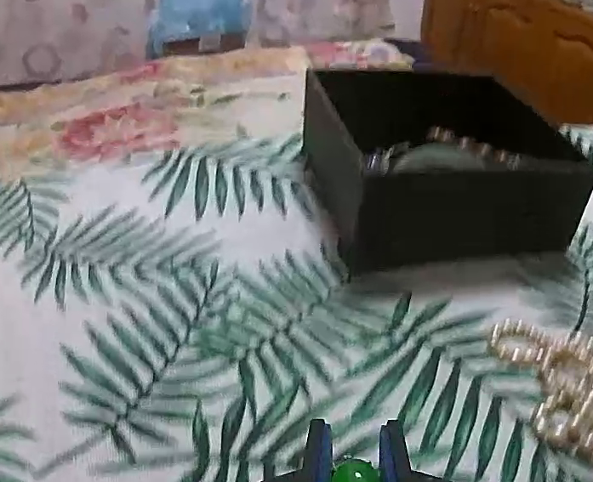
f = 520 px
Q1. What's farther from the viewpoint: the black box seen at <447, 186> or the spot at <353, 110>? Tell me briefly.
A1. Probably the spot at <353, 110>.

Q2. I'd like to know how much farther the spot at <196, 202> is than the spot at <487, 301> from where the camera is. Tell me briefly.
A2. Close to 5.9 cm.

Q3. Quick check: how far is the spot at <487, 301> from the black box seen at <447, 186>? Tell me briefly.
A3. It comes to 5.8 cm.

